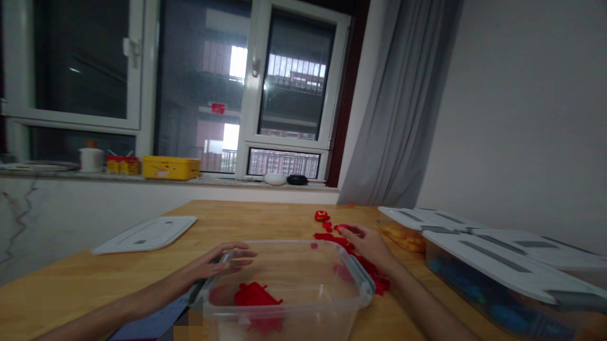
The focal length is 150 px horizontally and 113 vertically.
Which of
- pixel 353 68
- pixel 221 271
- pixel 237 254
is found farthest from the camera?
pixel 353 68

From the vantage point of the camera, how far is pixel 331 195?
100.9 centimetres

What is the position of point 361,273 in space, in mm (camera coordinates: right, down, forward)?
(92, 233, 260)

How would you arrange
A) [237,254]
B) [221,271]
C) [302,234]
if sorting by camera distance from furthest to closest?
[302,234] → [237,254] → [221,271]

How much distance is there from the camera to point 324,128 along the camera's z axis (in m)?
1.075

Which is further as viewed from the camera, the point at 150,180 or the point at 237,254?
the point at 150,180

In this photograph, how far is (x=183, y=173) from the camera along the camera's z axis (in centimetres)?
81.1

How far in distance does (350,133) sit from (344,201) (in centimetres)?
60.1

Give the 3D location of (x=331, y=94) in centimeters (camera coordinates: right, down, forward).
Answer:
(16.3, -71.6, 106.2)

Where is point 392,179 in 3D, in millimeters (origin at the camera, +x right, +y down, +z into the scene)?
(565, 75, 1011)

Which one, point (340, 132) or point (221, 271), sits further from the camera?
point (340, 132)

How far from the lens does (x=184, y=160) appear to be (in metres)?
0.826

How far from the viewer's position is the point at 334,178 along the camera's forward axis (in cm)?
100.7

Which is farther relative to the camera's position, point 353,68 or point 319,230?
point 353,68

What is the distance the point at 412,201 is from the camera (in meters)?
1.044

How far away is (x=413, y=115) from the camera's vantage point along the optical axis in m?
0.938

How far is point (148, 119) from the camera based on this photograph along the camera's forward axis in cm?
87.4

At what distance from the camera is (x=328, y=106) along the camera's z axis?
1071 millimetres

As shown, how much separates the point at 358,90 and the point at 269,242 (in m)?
1.169

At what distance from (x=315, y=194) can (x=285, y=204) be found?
211mm

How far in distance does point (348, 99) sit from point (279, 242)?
1.098 metres

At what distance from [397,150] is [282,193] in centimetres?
80.8

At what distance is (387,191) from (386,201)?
106mm
